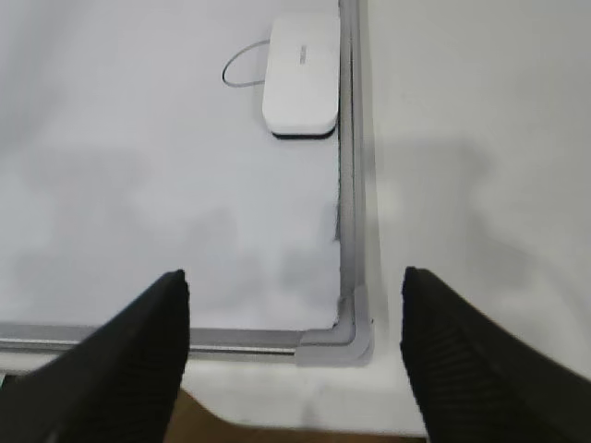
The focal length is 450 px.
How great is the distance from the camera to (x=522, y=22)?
17.51 inches

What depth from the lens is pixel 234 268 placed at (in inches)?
12.80

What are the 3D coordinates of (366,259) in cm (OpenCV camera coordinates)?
(5.0, 4.0, 33.1)

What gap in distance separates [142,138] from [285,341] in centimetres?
21.7

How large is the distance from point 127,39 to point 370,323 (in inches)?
14.43

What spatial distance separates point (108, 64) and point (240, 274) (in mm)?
263

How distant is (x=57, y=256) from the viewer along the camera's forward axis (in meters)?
0.338

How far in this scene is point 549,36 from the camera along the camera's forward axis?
0.432m

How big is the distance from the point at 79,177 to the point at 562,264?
0.374m

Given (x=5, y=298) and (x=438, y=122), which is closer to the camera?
(x=5, y=298)

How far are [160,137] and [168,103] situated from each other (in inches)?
1.50

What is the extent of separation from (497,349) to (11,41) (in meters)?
0.548

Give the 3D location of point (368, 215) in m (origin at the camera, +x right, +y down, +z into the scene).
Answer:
(0.055, 0.008, 0.349)

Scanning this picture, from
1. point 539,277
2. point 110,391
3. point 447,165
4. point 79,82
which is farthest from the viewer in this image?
point 79,82

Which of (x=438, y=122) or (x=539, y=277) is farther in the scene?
(x=438, y=122)

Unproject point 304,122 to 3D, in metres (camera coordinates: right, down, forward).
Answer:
(0.005, -0.065, 0.358)

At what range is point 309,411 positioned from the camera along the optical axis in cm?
28.4

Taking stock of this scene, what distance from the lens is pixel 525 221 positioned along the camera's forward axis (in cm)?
33.9

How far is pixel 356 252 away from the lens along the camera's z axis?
324 mm

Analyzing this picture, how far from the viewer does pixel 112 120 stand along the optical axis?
40.4 centimetres

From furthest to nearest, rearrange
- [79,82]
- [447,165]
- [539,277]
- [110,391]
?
[79,82] > [447,165] > [539,277] > [110,391]

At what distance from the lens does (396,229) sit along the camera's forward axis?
0.342 metres
